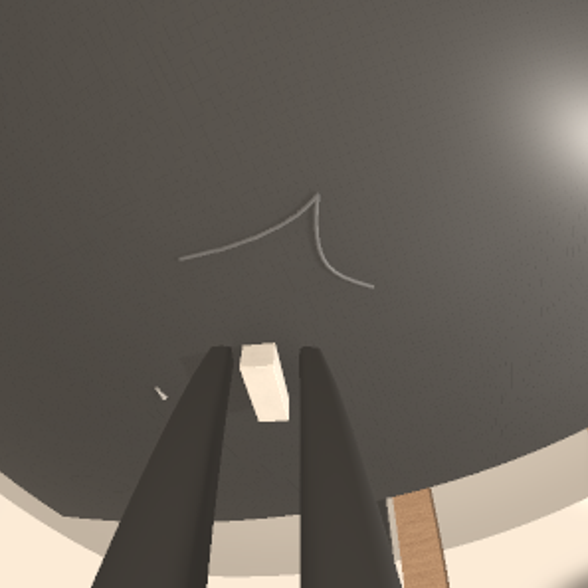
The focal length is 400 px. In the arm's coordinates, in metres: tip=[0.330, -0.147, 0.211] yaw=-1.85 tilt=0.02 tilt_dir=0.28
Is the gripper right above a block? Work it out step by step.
Block: pixel (264, 383)
Where the gripper would land: (286, 138)
Gap right in the picture ≈ -0.033 m
Gap up in the picture ≈ -0.313 m
Picture right, in the arm's axes = (cos(yaw), sin(yaw)) = (cos(-1.85), sin(-1.85)) = (-0.276, -0.961)
Picture up, in the arm's axes = (-sin(yaw), cos(yaw)) = (0.961, -0.276)
Move = gap right · picture right + gap up · picture up = -0.033 · (-0.276, -0.961) + (-0.313) · (0.961, -0.276) = (-0.292, 0.118) m
New position = tip + move = (0.330, -0.147) + (-0.292, 0.118) = (0.038, -0.029) m
Distance to move = √((-0.292)² + 0.118²) = 0.315 m
Lined up (within 0.02 m)? 0.315 ≥ 0.02, so no
